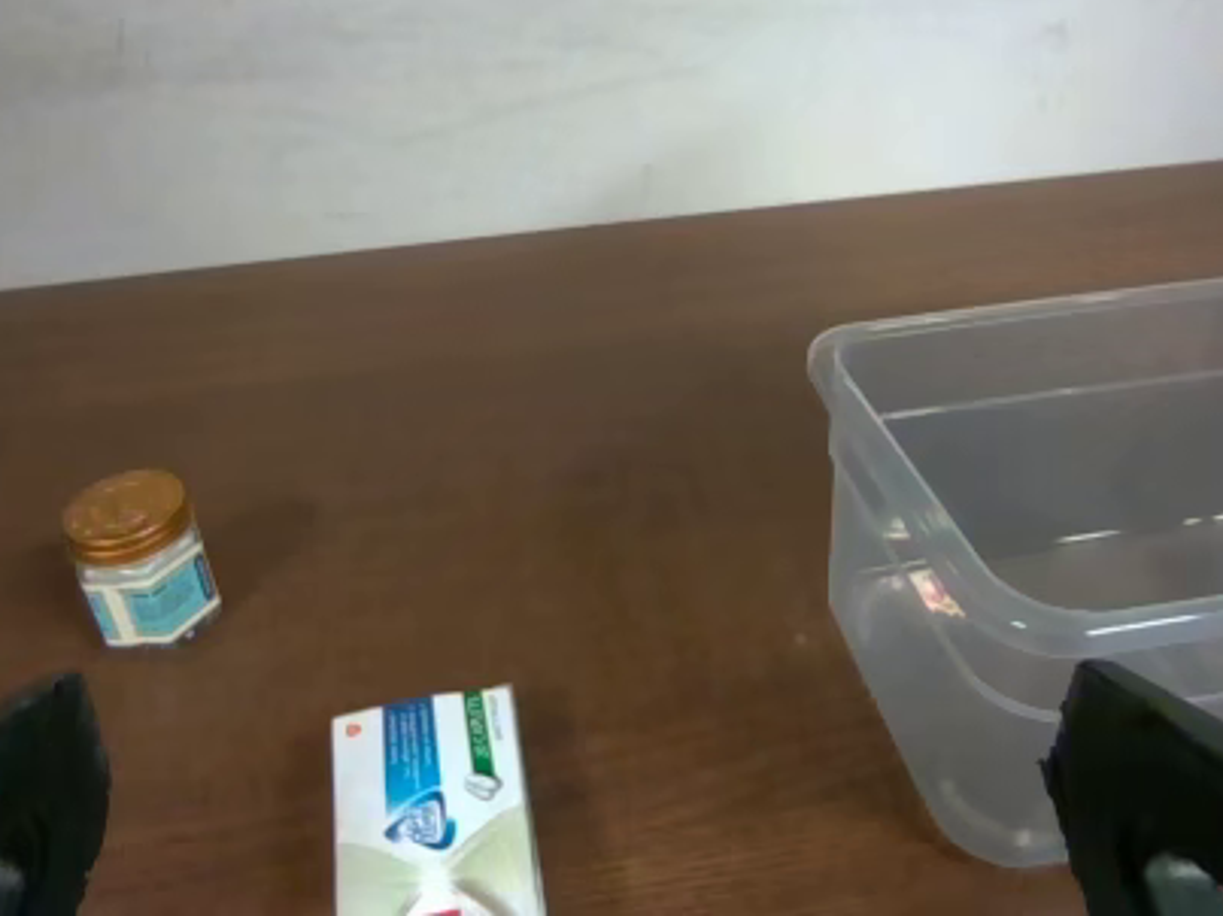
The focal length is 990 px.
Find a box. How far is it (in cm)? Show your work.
Location: (435, 811)
Edge pixels: (334, 808), (525, 800)
Apparent size = sqrt((525 - 334)**2 + (808 - 800)**2) = 191 px
Physical size ~ 4.8 cm
Depth = focal length * physical size / apparent size = 990 * 4.8 / 191 = 24.9 cm
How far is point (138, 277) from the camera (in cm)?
59.2
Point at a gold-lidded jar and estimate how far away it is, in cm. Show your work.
Location: (138, 550)
Edge pixels: (115, 478), (165, 643)
Apparent size = sqrt((165 - 115)**2 + (643 - 478)**2) = 172 px
Physical size ~ 5.7 cm
Depth = focal length * physical size / apparent size = 990 * 5.7 / 172 = 32.8 cm
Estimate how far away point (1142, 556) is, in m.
0.351
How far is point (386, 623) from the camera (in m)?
0.340
